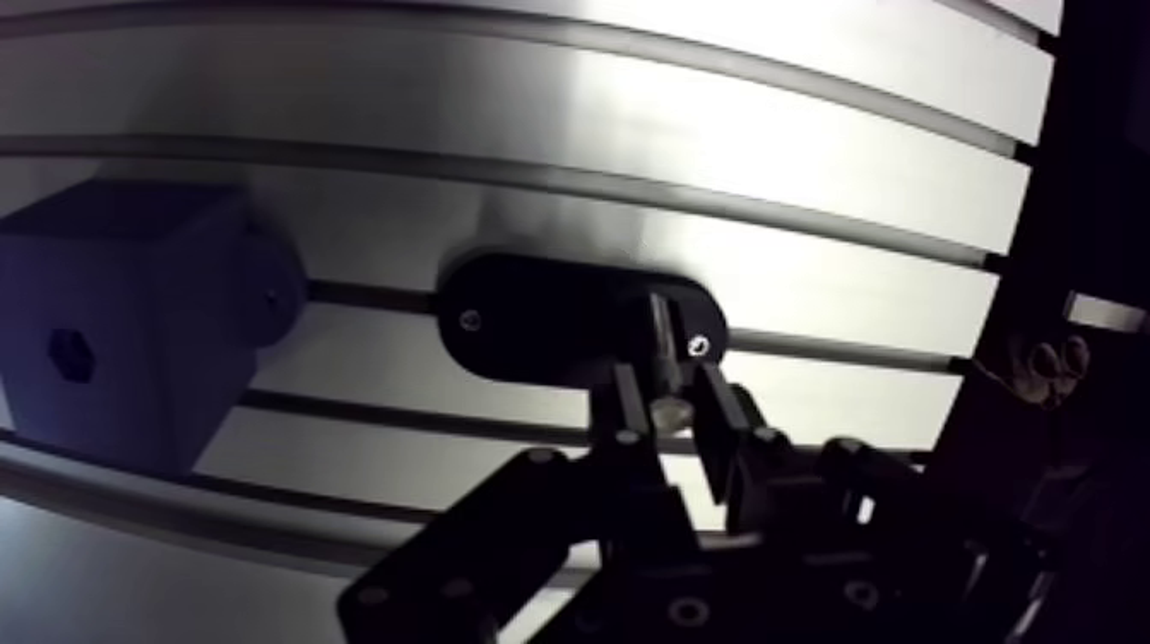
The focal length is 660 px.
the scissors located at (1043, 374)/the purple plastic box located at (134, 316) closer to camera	purple plastic box
